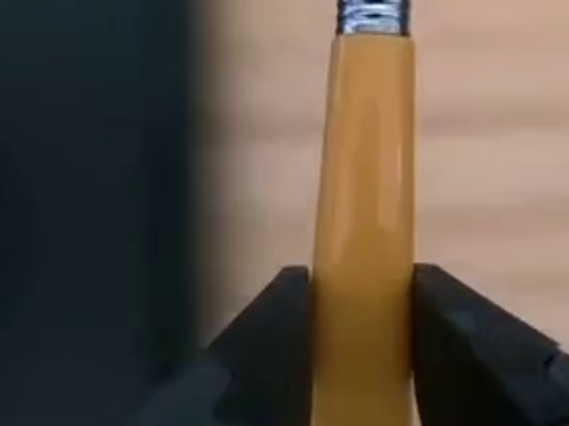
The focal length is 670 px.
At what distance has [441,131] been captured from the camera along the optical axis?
0.208 meters

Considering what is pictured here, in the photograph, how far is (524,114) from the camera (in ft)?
0.672

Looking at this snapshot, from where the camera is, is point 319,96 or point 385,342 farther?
point 319,96

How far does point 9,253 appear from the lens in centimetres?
22.3

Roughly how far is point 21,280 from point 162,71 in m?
0.082

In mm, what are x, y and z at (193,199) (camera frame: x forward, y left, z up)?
(216, 29, 5)

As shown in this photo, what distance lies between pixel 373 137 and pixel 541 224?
113mm

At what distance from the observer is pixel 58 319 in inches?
8.50

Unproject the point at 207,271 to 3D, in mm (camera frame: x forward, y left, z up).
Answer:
(211, 24, -18)

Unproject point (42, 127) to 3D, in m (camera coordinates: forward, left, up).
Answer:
(0.229, 0.082, 0.029)

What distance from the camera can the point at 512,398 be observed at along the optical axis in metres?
0.067

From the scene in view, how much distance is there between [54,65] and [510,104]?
153 mm

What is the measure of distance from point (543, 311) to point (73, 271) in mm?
144

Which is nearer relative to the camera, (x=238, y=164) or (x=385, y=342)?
(x=385, y=342)

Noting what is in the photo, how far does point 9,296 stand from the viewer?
220 millimetres

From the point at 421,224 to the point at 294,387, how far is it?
136 millimetres

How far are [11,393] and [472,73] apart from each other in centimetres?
17.6

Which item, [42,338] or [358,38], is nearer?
[358,38]

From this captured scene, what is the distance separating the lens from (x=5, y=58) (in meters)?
0.237

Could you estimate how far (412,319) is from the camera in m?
0.101

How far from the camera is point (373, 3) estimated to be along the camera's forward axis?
0.363 ft
